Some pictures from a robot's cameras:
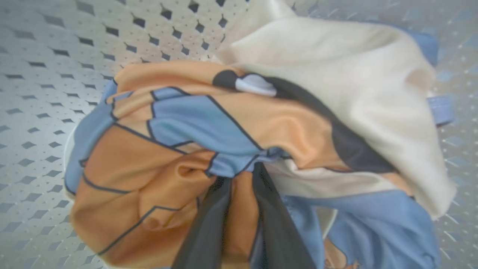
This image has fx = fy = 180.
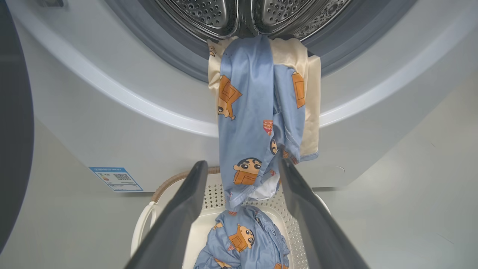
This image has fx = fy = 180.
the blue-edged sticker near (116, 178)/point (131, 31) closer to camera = point (131, 31)
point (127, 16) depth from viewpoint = 7 inches
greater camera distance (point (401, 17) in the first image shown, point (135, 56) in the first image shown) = point (401, 17) in the first image shown
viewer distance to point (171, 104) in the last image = 10 inches
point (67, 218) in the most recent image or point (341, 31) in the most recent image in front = point (341, 31) in the most recent image
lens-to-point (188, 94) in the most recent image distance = 10 inches
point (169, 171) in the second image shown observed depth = 14 inches
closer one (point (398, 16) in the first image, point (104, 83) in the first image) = point (104, 83) in the first image
